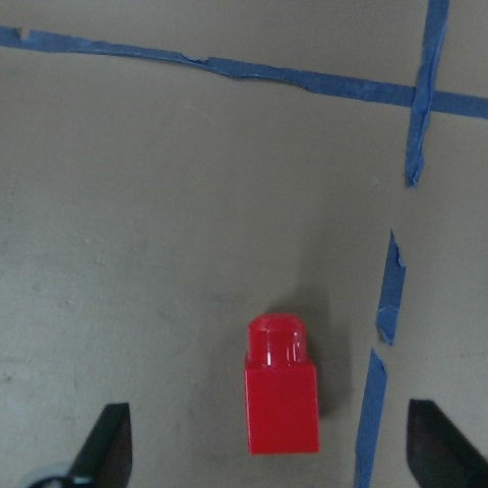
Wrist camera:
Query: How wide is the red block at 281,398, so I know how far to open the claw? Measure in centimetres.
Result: 3.1 centimetres
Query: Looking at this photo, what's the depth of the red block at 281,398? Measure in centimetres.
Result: 20.3 centimetres
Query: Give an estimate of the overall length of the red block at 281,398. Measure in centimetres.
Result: 6.1 centimetres
